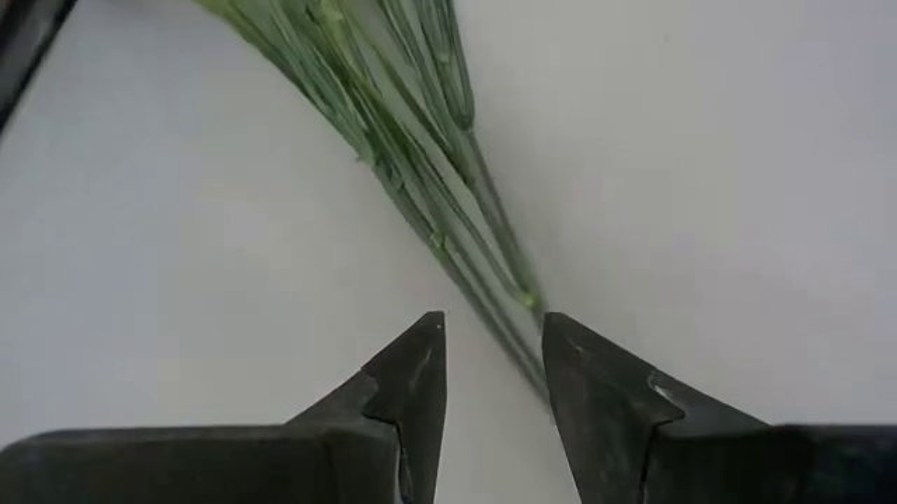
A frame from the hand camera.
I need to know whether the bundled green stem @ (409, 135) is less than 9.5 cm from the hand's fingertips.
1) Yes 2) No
1
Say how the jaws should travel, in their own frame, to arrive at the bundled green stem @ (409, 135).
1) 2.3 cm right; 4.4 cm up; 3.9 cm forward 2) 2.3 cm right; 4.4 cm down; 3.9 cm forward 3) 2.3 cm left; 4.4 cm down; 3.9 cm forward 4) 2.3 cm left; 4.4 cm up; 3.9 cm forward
4
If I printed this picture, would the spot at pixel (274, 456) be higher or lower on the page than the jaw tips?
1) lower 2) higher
1
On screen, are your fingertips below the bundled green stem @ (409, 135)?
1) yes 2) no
1
